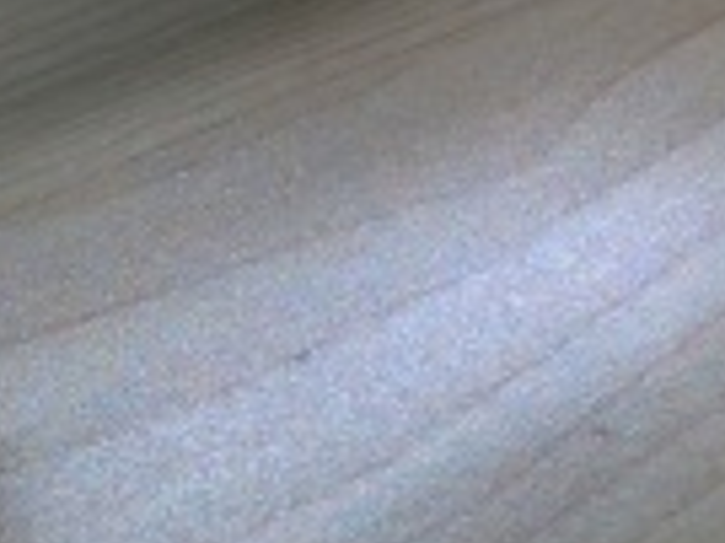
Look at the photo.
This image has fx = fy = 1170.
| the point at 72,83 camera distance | 5.3 in |
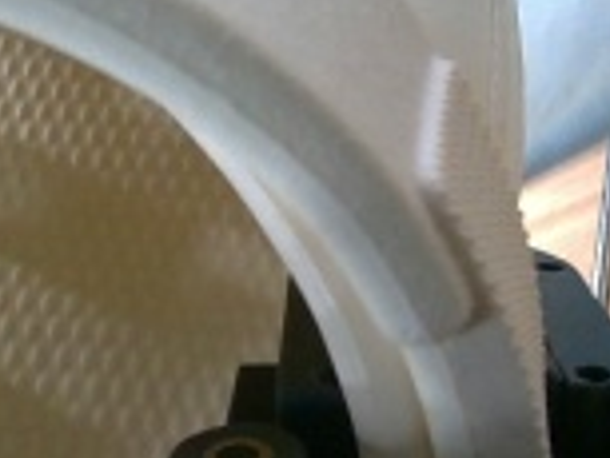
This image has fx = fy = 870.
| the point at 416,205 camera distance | 2.4 in |
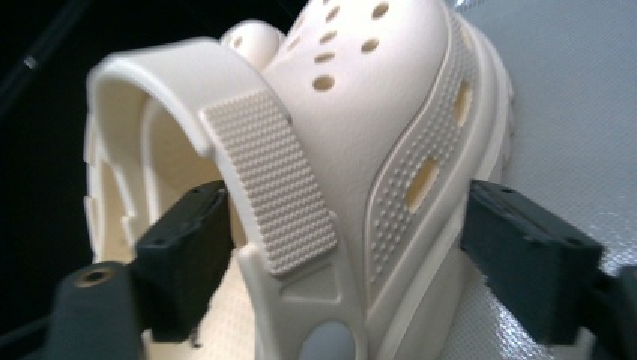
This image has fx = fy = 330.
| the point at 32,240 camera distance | 30.7 in |
